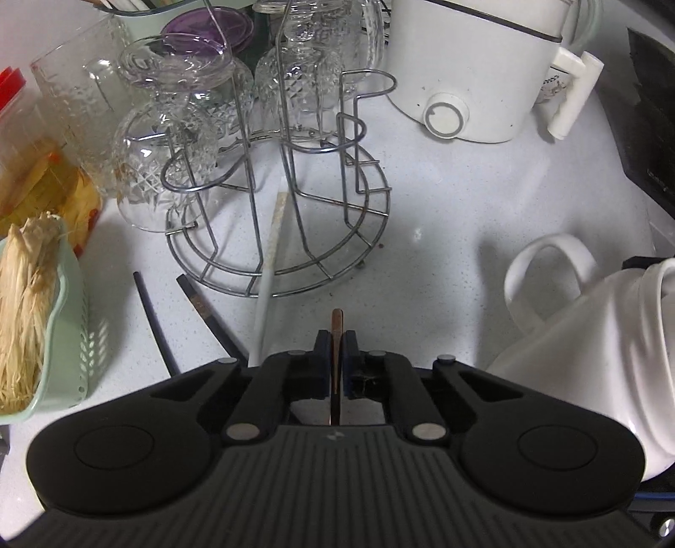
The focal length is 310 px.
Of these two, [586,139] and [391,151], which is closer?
[391,151]

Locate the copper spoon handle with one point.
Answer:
(336, 326)

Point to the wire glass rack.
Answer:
[295,219]

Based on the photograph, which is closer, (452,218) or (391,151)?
(452,218)

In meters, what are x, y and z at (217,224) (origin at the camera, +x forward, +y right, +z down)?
(0.216, -0.085, -0.029)

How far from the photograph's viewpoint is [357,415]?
0.154 meters

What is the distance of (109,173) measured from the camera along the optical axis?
213 millimetres

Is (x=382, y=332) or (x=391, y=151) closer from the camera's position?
(x=382, y=332)

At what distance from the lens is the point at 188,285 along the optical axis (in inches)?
7.49

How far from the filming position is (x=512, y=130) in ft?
0.865

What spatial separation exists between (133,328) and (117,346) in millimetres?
18

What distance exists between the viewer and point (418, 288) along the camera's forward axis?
19.6 centimetres

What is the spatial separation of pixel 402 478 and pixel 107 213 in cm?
29.3

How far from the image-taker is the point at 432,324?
18.3cm

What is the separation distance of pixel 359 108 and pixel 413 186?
121mm

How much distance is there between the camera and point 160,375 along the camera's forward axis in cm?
16.1

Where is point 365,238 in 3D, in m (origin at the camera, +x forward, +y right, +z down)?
(0.211, 0.020, -0.018)

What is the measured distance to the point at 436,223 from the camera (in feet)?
0.729

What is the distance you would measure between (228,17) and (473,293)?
23.3 cm
